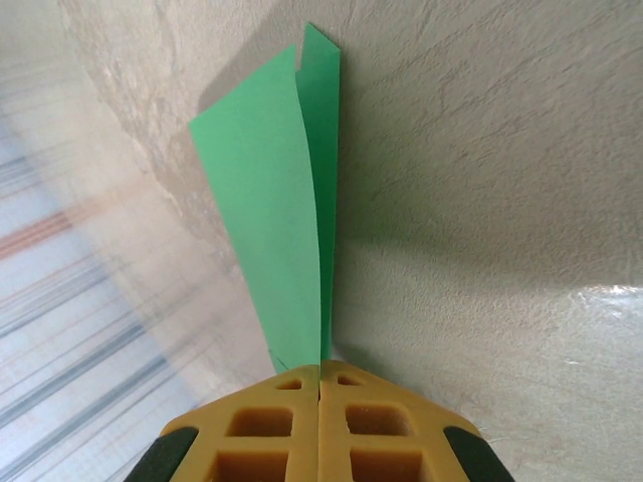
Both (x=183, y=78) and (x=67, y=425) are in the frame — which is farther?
(x=67, y=425)

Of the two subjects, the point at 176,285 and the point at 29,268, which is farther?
the point at 29,268

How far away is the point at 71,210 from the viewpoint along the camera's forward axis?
54.3 centimetres

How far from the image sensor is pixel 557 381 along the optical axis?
9.5cm

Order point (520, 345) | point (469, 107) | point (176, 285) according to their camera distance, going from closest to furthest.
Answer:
point (469, 107) → point (520, 345) → point (176, 285)

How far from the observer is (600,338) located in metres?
0.081

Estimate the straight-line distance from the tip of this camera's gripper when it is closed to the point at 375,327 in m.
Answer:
0.051

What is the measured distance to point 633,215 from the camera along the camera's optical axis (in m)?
0.065

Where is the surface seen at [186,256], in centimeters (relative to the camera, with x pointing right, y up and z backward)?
(-8.8, -1.2, -26.2)

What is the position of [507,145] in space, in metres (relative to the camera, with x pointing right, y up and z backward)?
(0.036, 0.018, -0.074)

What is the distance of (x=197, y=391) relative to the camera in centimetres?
58.7

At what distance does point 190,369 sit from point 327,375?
48.8 cm

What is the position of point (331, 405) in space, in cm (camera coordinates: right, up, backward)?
(0.2, -3.0, -7.0)

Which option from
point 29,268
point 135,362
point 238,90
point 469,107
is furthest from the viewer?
point 135,362

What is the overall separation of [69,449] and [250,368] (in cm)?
52.1

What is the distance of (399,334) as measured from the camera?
0.435 feet

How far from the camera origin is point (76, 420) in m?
0.622

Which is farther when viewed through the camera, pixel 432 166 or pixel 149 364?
pixel 149 364

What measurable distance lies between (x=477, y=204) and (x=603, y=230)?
0.023m

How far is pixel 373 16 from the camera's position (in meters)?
0.080

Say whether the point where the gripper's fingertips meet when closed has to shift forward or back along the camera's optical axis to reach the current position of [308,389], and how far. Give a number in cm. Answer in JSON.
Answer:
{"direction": "back", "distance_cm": 1.7}

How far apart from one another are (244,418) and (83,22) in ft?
0.652

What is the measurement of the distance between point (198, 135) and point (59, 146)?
300 millimetres

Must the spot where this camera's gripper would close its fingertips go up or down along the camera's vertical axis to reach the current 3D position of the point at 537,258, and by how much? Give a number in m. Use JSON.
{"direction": "up", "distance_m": 0.030}

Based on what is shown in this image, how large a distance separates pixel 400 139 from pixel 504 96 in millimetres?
26

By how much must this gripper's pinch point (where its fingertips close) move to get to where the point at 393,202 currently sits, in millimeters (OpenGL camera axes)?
(19, 43, -9)

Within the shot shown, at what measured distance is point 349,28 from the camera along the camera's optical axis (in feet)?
0.280
